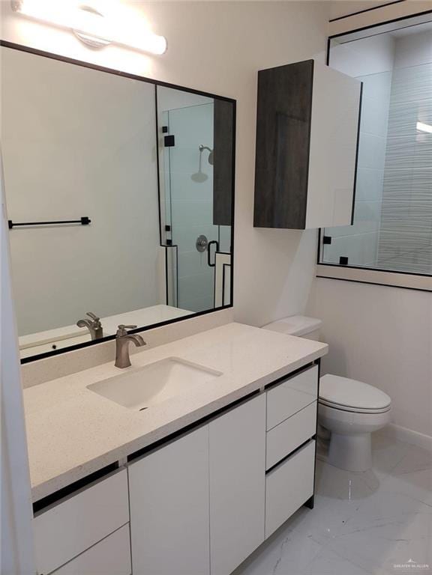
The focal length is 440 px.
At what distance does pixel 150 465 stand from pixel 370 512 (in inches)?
54.6

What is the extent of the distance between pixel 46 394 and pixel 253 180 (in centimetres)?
148

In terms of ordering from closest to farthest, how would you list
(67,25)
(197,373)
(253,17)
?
(67,25)
(197,373)
(253,17)

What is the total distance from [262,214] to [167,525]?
1541mm

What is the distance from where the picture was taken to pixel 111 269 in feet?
5.76

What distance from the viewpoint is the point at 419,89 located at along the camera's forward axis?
263 cm

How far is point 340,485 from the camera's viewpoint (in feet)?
7.57

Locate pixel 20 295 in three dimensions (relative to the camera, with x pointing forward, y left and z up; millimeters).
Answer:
(1475, 656, -26)

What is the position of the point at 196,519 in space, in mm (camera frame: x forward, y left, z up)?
(1422, 64, -753)

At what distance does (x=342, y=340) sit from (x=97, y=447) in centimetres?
212

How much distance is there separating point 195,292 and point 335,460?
1265 mm

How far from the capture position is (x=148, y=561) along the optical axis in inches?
50.7

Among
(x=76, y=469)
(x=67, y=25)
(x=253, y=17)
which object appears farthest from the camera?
(x=253, y=17)

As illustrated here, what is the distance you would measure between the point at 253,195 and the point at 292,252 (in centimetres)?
52

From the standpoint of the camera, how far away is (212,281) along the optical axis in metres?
2.21

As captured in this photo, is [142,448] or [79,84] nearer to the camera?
[142,448]

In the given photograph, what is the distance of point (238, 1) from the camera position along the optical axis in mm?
2043

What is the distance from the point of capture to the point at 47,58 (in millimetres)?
1430

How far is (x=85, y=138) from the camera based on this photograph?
159 centimetres

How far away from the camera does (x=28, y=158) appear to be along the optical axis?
4.75 ft

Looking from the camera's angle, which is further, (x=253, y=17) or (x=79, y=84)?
(x=253, y=17)

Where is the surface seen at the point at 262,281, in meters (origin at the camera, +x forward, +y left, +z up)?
(2.51, -0.27, 0.04)

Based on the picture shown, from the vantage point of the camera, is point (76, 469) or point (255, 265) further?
point (255, 265)
